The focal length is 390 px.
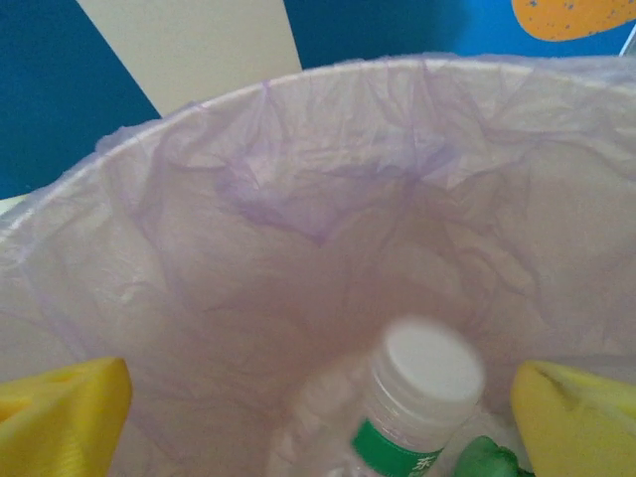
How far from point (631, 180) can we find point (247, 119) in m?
0.12

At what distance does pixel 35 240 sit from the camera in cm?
11.9

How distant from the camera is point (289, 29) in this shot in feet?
0.87

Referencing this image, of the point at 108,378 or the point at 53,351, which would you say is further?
the point at 53,351

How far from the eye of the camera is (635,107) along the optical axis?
99 mm

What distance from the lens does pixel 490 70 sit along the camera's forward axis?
111 mm

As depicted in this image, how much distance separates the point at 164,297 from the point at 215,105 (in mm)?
83

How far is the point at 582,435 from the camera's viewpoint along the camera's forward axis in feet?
0.23

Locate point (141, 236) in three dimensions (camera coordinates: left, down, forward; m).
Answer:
(0.063, -0.001, 0.141)

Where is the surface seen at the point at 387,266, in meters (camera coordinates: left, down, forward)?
(-0.034, 0.014, 0.190)

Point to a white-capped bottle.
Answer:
(421, 394)

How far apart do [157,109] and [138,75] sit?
0.03 m

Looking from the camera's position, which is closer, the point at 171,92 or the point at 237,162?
the point at 237,162

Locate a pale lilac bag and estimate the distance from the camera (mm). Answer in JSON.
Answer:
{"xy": [299, 248], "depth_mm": 173}

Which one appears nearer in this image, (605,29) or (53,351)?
(53,351)

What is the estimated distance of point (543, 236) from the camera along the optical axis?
14.5 centimetres

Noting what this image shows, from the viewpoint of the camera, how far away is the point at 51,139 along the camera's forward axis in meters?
0.33

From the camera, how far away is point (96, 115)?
1.020ft

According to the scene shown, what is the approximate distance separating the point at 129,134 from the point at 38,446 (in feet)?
0.30
